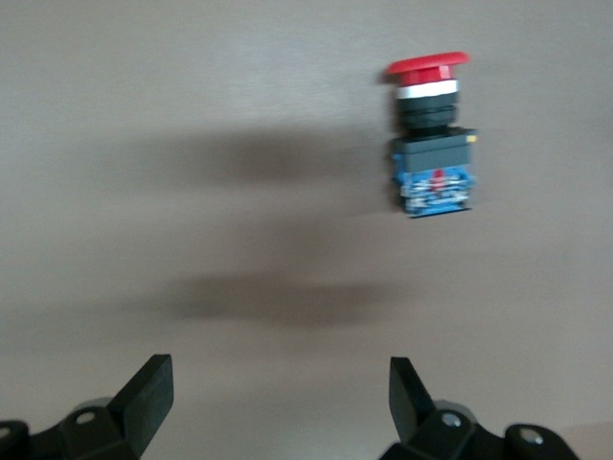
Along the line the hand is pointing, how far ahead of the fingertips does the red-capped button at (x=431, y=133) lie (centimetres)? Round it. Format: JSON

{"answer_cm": 3}

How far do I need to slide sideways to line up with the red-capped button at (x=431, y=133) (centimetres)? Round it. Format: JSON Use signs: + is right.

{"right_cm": 7}

